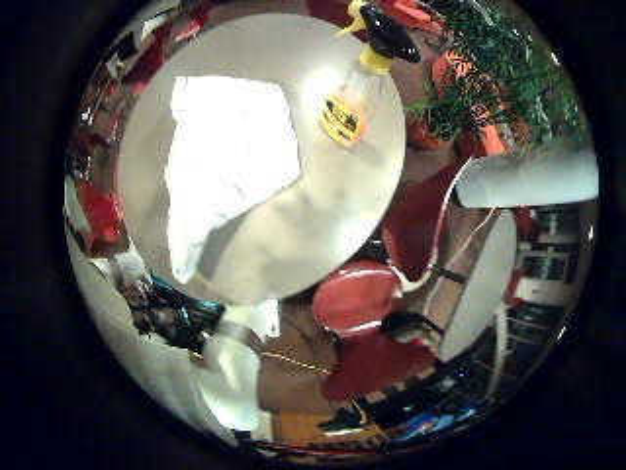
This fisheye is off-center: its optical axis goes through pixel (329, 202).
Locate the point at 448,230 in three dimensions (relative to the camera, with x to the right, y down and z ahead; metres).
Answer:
(1.436, 0.415, 1.517)

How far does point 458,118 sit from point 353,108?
3.484ft

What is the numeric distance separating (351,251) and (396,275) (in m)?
0.614

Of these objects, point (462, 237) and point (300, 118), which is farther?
point (462, 237)

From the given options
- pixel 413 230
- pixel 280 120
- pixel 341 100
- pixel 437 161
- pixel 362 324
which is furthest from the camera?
pixel 437 161

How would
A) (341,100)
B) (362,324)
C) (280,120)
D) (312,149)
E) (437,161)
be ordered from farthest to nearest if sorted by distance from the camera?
(437,161) → (362,324) → (312,149) → (280,120) → (341,100)

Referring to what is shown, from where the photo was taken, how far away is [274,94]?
9.39 inches

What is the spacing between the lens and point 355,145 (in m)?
0.305

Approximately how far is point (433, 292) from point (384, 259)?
4.224ft

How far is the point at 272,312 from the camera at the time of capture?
28.5 cm

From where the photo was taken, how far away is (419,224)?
0.433 meters

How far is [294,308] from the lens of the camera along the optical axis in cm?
97.1

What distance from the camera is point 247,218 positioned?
0.821ft

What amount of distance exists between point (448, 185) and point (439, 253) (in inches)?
62.21

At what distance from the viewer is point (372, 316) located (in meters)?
0.667

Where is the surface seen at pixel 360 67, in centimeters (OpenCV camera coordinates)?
(3.0, -14.4, 12.9)

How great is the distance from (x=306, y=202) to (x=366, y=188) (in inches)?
4.97

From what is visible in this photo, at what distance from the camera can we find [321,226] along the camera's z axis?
0.278 m

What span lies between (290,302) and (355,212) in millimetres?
1117

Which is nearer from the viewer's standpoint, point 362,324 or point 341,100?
point 341,100

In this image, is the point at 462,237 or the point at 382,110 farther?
the point at 462,237

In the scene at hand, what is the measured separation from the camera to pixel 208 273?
0.722ft

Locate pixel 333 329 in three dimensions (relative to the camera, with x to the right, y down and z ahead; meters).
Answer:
(-0.001, 0.718, 0.622)
